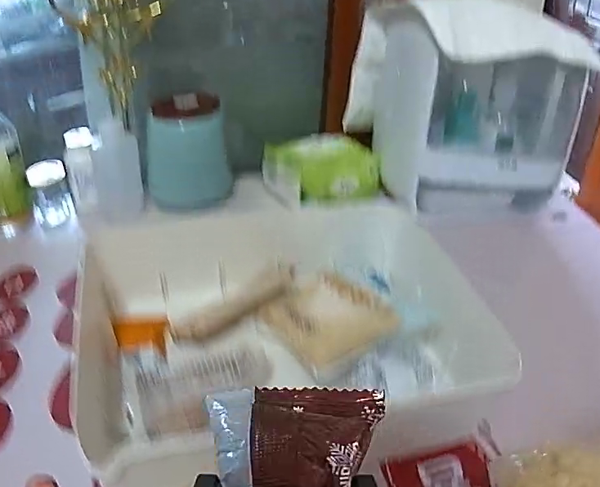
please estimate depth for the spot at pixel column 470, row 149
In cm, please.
Close to 60.2 cm.

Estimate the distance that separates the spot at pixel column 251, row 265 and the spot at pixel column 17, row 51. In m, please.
Estimated: 0.453 m.

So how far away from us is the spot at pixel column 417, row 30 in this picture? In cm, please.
Roughly 54.4 cm from the viewpoint.

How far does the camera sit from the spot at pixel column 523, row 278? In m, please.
Close to 0.585 m.

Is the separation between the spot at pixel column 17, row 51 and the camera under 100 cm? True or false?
True

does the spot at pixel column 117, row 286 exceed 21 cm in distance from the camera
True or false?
True

